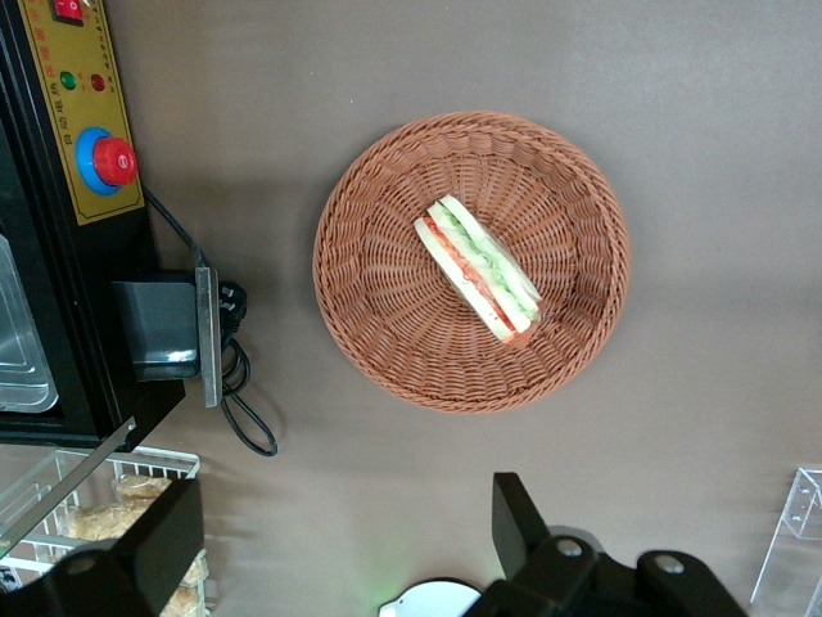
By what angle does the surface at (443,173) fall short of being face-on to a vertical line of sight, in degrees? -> about 5 degrees
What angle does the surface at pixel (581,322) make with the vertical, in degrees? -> about 27 degrees
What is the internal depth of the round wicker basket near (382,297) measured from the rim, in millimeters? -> about 44 millimeters
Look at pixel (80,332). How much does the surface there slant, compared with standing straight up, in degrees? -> about 32 degrees
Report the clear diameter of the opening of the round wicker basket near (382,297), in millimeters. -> about 275 millimeters
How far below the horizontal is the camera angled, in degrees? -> about 67 degrees
